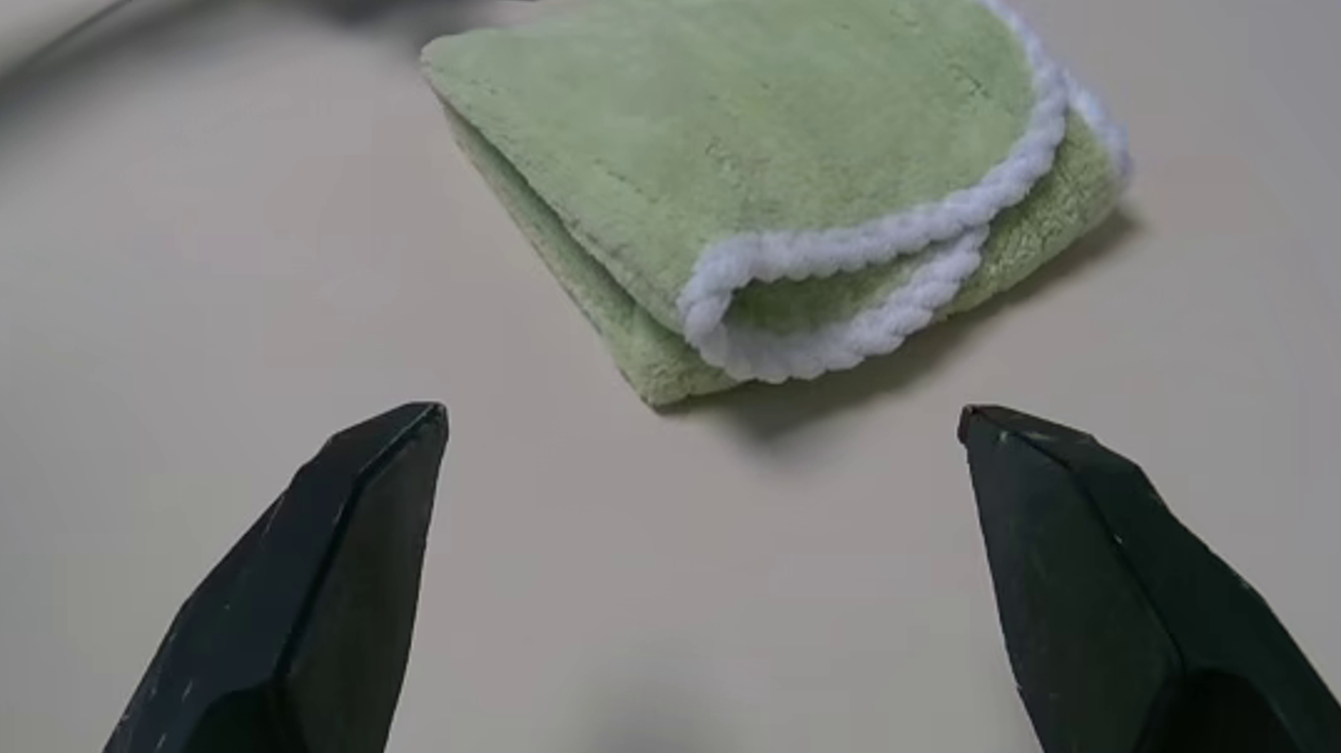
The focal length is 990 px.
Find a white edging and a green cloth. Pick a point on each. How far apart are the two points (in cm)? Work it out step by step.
White edging: pixel (950, 223), depth ≈ 21.8 cm
Green cloth: pixel (791, 148), depth ≈ 22.9 cm
Gap across the image ≈ 3.8 cm
Depth gap = 22.9 − 21.8 = 1.1 cm
Total distance = √(gap across the image² + depth gap²) = √(3.8² + 1.1²) = 4.0 cm
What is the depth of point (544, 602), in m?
0.189
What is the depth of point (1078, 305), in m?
0.233
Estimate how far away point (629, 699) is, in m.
0.174
